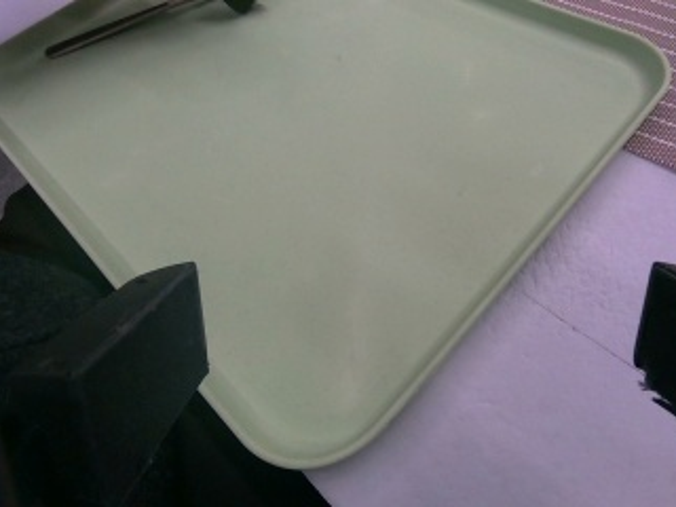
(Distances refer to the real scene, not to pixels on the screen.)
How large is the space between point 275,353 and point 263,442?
0.116 ft

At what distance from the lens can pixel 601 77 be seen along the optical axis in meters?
0.229

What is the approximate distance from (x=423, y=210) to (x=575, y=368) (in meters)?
0.093

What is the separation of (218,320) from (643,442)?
17.1 cm

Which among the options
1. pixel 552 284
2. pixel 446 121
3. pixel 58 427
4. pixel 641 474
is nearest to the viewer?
pixel 58 427

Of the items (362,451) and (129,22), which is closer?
(362,451)

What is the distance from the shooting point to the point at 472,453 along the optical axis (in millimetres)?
159

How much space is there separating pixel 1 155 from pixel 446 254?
147.5cm

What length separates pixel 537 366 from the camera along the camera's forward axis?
6.63 inches

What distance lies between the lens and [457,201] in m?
0.210

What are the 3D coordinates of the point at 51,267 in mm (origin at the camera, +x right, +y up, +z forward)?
(-171, -8, 290)

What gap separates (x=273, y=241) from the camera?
22.2 centimetres

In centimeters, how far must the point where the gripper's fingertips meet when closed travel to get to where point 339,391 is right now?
8.4

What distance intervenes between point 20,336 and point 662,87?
32.2cm

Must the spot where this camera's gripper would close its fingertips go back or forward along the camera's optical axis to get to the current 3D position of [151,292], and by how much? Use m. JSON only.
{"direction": "back", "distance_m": 0.029}

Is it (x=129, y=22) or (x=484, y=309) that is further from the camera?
(x=129, y=22)

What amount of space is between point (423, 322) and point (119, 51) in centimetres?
29.3

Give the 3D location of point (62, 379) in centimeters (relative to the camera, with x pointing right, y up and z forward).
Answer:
(-3.3, -1.5, 5.9)

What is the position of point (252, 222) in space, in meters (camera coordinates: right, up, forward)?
(-0.041, 0.015, 0.230)

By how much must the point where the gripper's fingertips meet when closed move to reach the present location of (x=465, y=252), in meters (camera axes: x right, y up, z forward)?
(0.037, 0.007, 0.085)

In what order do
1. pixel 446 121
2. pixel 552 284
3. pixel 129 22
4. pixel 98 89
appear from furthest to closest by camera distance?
1. pixel 129 22
2. pixel 98 89
3. pixel 446 121
4. pixel 552 284

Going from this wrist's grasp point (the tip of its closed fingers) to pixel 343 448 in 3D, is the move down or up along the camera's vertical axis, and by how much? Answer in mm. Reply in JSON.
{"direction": "down", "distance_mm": 62}

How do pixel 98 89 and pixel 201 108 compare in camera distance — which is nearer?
pixel 201 108

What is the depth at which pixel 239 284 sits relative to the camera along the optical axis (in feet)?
0.702

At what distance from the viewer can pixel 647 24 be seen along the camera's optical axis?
245mm

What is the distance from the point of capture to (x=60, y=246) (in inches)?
12.33

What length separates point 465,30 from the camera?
269mm
